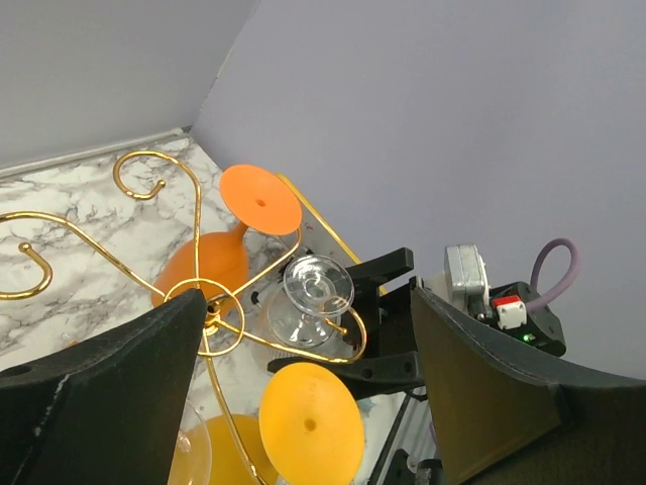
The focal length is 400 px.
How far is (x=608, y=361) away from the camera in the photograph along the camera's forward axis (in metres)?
0.672

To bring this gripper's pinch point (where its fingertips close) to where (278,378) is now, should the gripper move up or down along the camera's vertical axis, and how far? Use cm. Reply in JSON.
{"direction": "down", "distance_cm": 6.0}

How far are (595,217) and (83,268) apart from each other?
2.475 ft

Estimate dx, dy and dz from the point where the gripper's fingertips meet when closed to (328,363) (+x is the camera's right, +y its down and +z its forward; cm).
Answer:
(0.8, 7.4, 16.7)

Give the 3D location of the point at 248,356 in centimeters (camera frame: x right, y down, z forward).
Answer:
(-12.5, 17.6, 63.9)

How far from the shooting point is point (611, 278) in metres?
0.614

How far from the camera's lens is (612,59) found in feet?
1.653

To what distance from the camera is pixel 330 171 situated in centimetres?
77.5

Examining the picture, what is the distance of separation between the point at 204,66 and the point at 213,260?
1.796ft

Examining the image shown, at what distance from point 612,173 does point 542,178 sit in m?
0.088

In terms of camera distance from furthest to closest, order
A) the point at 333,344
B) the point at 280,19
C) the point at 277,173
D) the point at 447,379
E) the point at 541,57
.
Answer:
the point at 277,173, the point at 280,19, the point at 541,57, the point at 333,344, the point at 447,379

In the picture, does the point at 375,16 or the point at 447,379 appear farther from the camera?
the point at 375,16

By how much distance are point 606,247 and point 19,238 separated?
2.774ft

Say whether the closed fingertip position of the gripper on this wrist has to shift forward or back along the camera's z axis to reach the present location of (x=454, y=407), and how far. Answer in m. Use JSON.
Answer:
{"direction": "back", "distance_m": 0.048}

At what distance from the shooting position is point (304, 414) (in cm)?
23.8

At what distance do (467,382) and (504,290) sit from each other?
10.94 inches

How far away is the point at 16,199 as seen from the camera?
0.556 meters

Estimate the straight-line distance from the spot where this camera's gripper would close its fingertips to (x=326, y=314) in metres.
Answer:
0.148

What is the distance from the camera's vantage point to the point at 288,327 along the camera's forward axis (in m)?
0.316

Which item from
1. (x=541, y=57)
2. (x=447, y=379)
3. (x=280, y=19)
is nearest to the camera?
(x=447, y=379)

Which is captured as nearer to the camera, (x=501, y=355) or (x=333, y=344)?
(x=501, y=355)

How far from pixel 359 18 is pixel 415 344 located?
55.1 cm

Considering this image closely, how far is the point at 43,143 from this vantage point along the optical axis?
0.608 meters

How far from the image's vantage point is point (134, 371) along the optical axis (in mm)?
94

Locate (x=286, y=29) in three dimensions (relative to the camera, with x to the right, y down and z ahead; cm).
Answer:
(-7.2, -38.8, 70.2)

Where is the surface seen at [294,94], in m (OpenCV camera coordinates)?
(-0.061, -0.289, 0.746)
